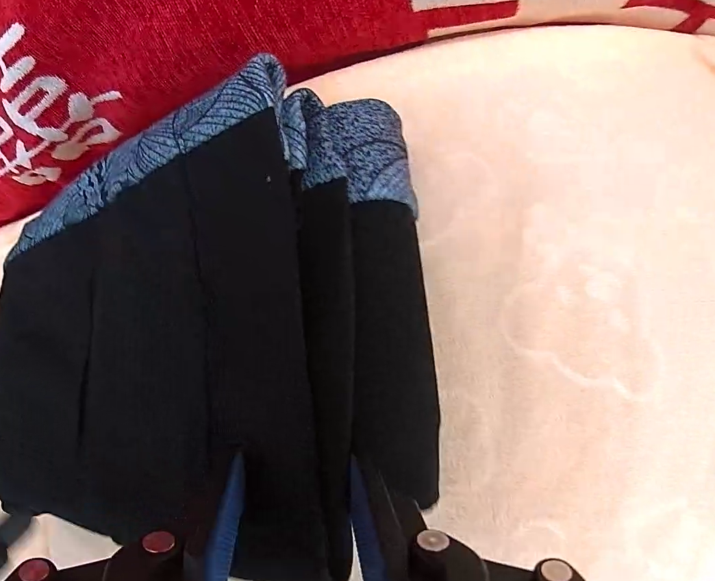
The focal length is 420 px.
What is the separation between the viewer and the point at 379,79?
21.2cm

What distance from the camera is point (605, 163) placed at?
0.166 metres

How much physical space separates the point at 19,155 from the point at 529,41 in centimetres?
35.6

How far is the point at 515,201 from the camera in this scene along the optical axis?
6.95 inches

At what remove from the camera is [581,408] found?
0.145 m

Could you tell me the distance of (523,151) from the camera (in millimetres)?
180

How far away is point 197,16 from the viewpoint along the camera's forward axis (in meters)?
0.173

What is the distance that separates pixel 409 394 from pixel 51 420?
18.1cm

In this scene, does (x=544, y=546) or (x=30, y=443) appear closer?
(x=544, y=546)

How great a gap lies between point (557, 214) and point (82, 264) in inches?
8.96

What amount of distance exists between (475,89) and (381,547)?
0.204 metres

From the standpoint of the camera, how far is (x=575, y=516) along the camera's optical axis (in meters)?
0.132

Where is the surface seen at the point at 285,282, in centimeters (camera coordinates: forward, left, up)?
(12.8, 2.2, 0.3)

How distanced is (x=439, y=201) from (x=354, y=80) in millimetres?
90

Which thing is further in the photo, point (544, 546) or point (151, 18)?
point (151, 18)

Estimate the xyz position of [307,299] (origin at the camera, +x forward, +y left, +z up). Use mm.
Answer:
(131, 15, -3)

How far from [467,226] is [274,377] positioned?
0.357 feet

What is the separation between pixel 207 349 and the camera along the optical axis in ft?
0.443

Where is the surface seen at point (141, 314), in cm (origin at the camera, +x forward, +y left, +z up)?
(15.3, 8.6, -0.8)

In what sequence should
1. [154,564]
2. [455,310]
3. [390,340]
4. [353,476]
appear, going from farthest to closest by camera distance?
[455,310] > [390,340] > [353,476] > [154,564]

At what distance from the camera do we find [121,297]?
161 millimetres

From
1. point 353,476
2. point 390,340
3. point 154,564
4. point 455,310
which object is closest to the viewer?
point 154,564

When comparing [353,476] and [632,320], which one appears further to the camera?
[632,320]
